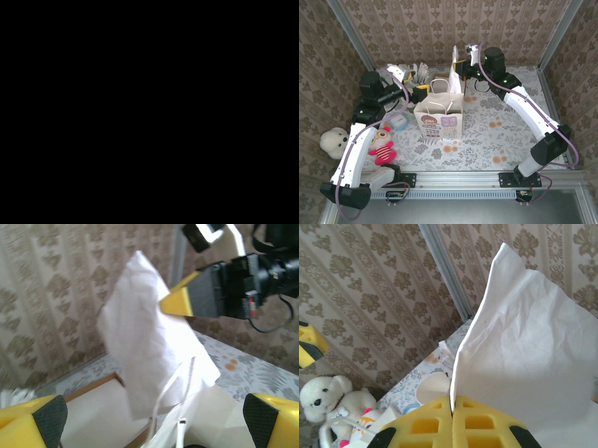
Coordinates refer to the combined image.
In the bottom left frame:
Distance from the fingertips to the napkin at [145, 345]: 150 mm.
